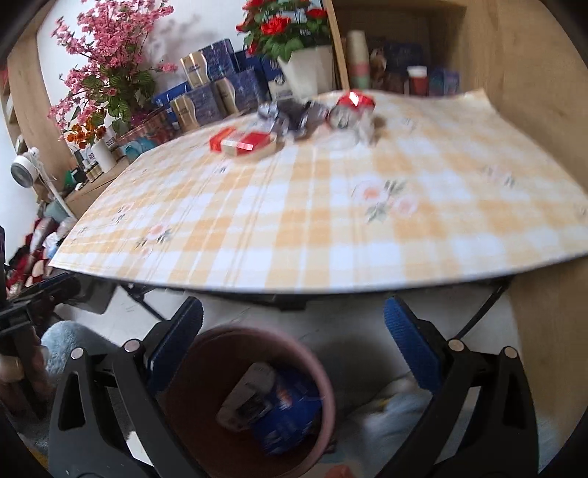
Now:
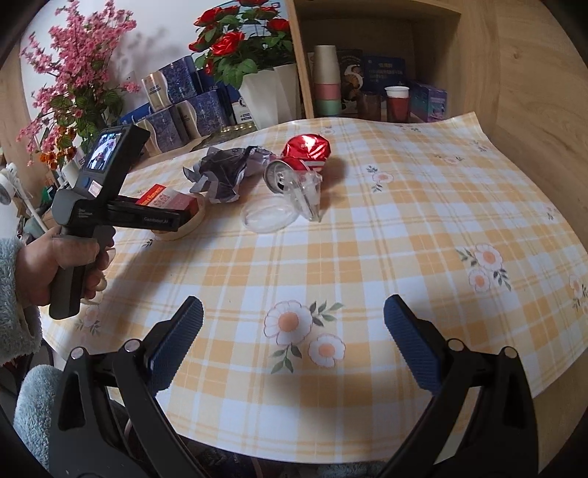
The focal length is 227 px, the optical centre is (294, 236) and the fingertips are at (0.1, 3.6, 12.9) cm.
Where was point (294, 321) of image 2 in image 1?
[376, 191]
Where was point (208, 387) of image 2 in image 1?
[313, 240]
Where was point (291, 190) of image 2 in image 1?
[351, 126]
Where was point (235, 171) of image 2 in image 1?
[298, 118]
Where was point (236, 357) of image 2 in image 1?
[334, 217]
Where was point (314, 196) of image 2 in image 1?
[370, 129]
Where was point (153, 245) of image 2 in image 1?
[227, 170]
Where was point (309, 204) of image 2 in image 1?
[366, 134]
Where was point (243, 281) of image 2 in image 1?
[326, 176]
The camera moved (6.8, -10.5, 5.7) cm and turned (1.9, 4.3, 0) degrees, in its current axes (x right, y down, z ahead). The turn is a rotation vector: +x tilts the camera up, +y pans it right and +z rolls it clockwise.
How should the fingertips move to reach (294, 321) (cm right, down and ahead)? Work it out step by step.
Same point in image 1: (376, 191)
Lens distortion: small
Corrected for the turn = (376, 191) rotated by (-1.9, -4.3, 0) degrees = (357, 200)
Shift in y = 200 − 321 = -121 px
Pixels from centre = 200 − 236 = -36 px
Depth = (focal length × move down − pixels from centre × move ahead) ÷ shift = (227 × (-10.5) − (-36) × 5.7) ÷ (-121) = (-2383.5 − (-205.2)) ÷ (-121) = -2178.3 ÷ (-121) = 18.0 cm
Right of the camera ≈ 0.0 cm
Down from the camera ≈ 7.2 cm
From the fingertips = (right, down, depth) − fingertips = (0.0, 7.2, 18.0) − (0.1, 3.6, 12.9) = (-0.1, 3.6, 5.1) cm
Between the fingers? no
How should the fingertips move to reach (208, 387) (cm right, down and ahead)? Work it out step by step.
Same point in image 1: (313, 240)
Lens distortion: too large to triangulate
Estimated depth ≈ 13.6 cm
Right of the camera ≈ -6.6 cm
Down from the camera ≈ 11.6 cm
From the fingertips = (right, down, depth) − fingertips = (-6.6, 11.6, 13.6) − (0.1, 3.6, 12.9) = (-6.7, 8.0, 0.7) cm
Between the fingers? no
